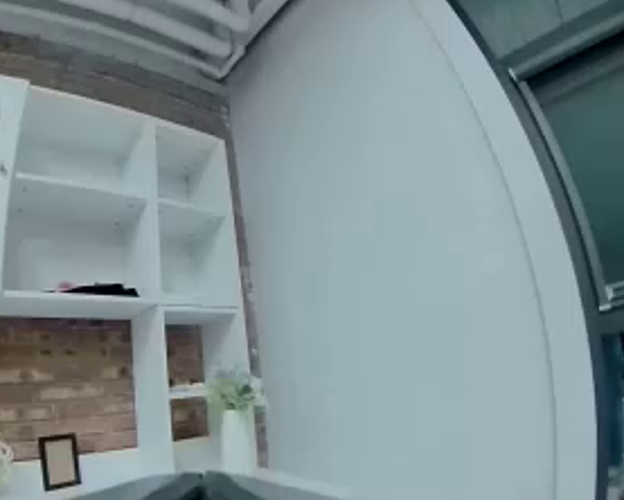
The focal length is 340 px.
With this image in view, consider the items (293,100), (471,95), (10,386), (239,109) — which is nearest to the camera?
(10,386)

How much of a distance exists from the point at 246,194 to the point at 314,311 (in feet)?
2.244

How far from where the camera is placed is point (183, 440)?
3.216 feet

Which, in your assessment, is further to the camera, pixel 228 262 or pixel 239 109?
pixel 239 109

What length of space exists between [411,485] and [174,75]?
2.030 meters

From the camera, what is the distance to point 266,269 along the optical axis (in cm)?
144.8

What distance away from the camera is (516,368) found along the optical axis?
31.83 inches

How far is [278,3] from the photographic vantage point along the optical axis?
1.551 metres

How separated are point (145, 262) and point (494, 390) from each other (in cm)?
99.8

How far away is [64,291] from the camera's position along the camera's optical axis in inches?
26.57

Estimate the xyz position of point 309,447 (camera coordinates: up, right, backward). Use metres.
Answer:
(-0.718, 0.025, -1.150)

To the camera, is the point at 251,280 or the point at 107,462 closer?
the point at 107,462

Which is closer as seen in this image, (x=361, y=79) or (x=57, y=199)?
(x=57, y=199)

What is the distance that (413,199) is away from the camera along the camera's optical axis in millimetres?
1073

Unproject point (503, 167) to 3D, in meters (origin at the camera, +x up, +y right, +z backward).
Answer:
(0.219, 0.504, -0.903)

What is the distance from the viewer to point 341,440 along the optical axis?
1.075m

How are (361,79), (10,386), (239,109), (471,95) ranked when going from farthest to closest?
(239,109), (361,79), (471,95), (10,386)

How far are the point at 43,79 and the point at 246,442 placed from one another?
61.38 inches

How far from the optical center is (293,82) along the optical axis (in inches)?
58.80

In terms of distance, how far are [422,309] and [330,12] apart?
1252 millimetres

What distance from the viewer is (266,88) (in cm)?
161.5

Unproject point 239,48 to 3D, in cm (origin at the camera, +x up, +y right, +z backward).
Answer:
(98.6, -29.4, -155.7)

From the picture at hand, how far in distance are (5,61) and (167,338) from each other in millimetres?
1338
